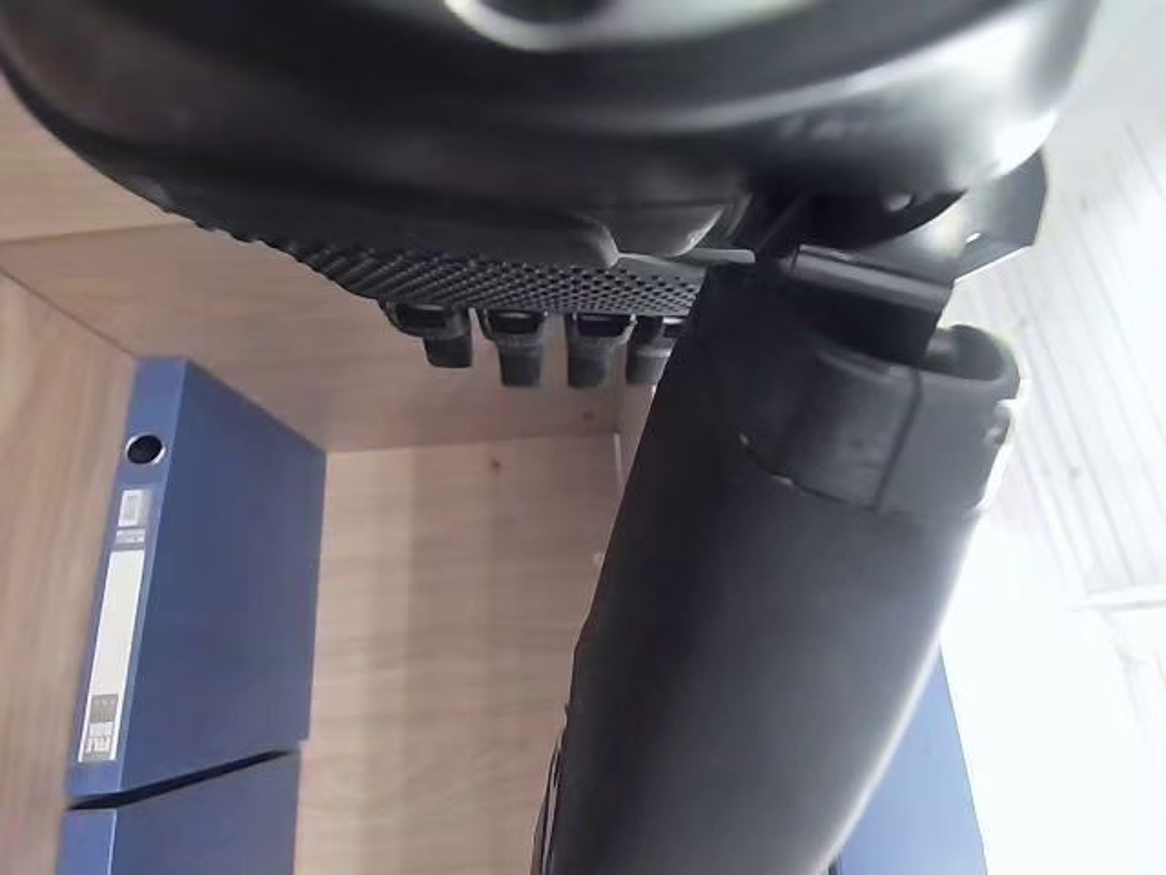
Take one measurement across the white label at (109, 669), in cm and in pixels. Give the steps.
Physical size ≈ 13.4 cm
Endpoints: (96, 761), (127, 550)
Size in pixels = √((127 - 96)² + (761 - 550)²) = 213 px
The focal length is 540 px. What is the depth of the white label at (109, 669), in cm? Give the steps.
Distance = focal length × physical size / size in pixels = 540 × 13.4 / 213 = 34.0 cm
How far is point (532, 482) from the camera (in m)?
0.647
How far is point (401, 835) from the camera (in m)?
0.534
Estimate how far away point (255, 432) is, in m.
0.500
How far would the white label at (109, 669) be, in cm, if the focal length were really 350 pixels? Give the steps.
Distance = focal length × physical size / size in pixels = 350 × 13.4 / 213 = 22.0 cm
